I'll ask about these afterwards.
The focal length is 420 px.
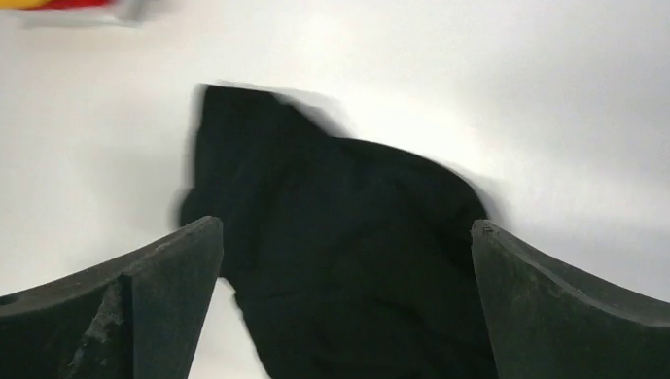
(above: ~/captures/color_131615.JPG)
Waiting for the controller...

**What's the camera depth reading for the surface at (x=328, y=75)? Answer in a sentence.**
I'd estimate 356 millimetres.

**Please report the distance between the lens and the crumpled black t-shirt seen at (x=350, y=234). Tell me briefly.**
Close to 346 millimetres.

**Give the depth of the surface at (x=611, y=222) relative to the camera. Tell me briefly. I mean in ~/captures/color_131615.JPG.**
Around 270 millimetres.

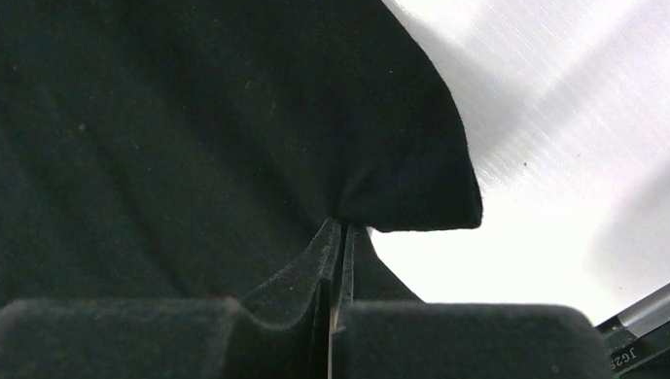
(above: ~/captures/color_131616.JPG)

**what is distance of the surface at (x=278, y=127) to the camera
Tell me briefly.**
Around 159 millimetres.

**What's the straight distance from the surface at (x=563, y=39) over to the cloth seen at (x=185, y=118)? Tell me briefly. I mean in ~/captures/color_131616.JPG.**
Looks like 137 millimetres.

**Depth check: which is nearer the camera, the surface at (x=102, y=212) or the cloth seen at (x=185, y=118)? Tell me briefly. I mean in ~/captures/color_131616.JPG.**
Looks like the cloth seen at (x=185, y=118).

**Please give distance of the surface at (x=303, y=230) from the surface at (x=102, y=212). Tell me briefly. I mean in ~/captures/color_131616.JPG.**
Close to 91 millimetres.

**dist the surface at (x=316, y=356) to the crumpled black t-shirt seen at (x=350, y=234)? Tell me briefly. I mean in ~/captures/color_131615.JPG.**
roughly 109 millimetres

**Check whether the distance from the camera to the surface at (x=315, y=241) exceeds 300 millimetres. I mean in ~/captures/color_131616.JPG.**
No.

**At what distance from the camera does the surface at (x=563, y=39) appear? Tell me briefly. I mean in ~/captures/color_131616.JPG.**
126 millimetres or so.

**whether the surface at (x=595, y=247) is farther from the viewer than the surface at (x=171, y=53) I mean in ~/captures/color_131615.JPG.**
No.

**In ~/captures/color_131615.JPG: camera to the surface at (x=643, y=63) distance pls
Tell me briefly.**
About 259 millimetres.

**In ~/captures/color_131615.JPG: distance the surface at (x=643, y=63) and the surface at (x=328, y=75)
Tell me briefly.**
roughly 230 millimetres

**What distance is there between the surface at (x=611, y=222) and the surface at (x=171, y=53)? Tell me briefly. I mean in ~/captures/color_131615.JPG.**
Around 416 millimetres.

